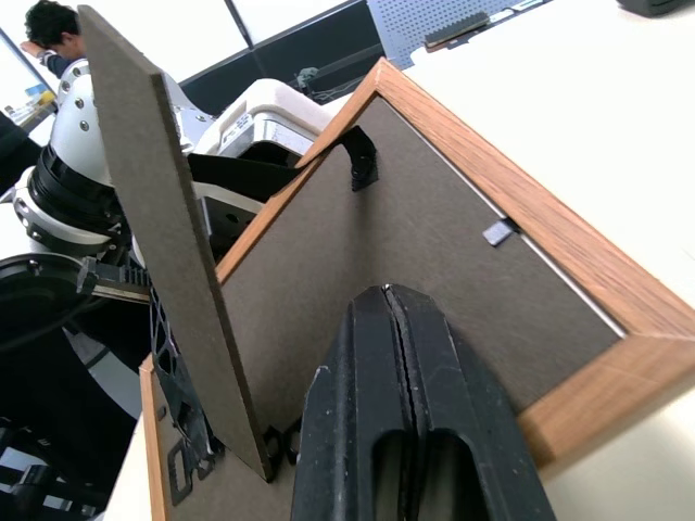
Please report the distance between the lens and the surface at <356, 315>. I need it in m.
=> 0.081
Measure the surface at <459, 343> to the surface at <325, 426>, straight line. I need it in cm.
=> 3.1
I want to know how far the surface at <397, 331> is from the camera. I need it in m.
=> 0.078
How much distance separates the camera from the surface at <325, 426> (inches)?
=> 2.4
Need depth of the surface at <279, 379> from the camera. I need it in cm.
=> 12.9
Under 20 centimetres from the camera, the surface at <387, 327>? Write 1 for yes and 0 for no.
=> 1
